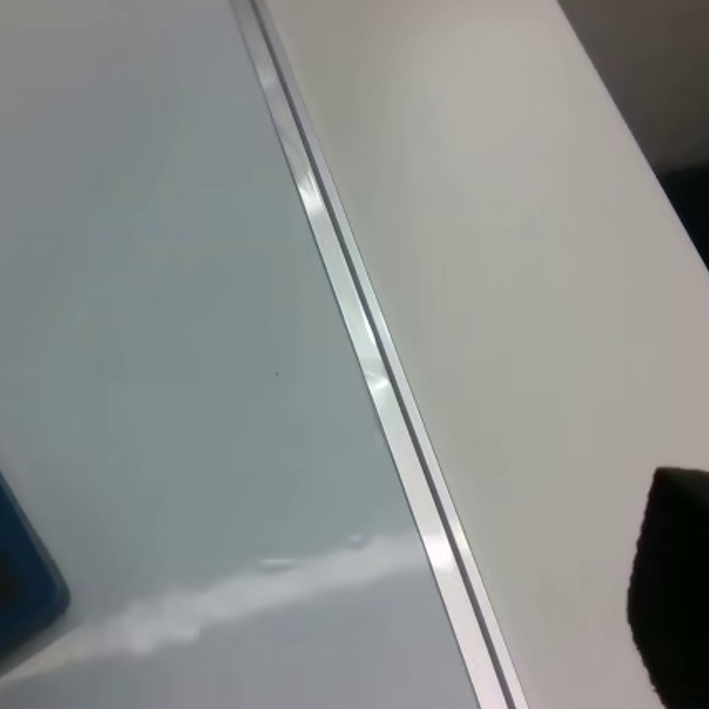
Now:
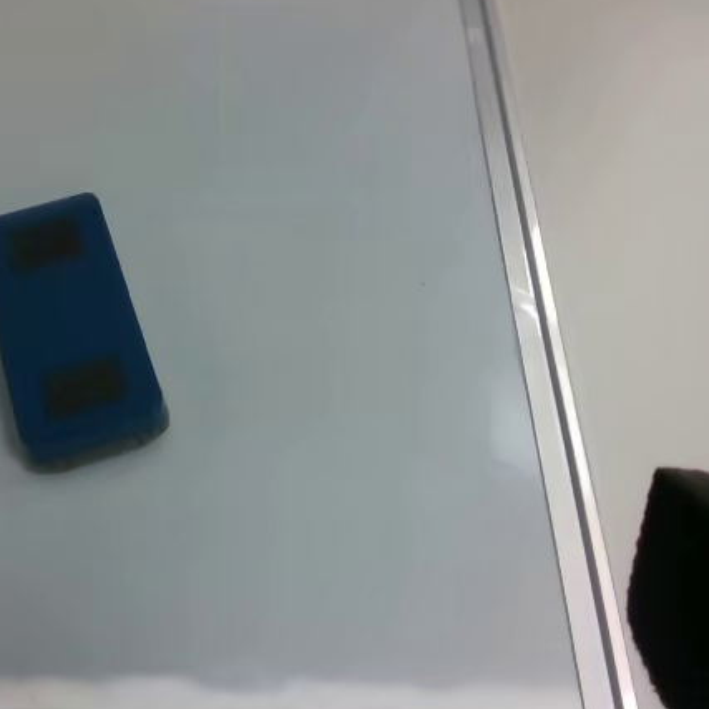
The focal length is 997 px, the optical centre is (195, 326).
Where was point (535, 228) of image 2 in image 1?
[366, 281]
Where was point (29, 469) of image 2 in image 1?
out of view
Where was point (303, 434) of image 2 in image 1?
[199, 564]
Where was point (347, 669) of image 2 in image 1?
out of view
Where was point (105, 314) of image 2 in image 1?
out of view
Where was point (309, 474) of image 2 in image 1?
[214, 605]
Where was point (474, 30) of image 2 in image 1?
[266, 72]
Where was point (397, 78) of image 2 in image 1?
[204, 146]
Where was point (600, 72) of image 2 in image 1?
[395, 88]
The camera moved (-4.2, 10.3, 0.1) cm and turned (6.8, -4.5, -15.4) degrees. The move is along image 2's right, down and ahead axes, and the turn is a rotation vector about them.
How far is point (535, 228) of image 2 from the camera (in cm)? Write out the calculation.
Same point in image 1: (366, 281)
Lens distortion: small
Corrected for the turn = (366, 281) rotated by (-6.8, 4.5, 15.4) degrees = (438, 457)
Parallax in y = 457 - 228 = 229 px
Pixels from centre = 457 - 326 = 131 px
Depth = (focal length * move down - pixels from centre * move ahead) / parallax = (997 * 10.3 - 131 * 0.1) / 229 = (10269.1 - 13.1) / 229 = 10256 / 229 = 44.8 cm
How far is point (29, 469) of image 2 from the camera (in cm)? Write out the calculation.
Same point in image 1: out of view, so can't triangulate
Depth by eye: about 38.9 cm
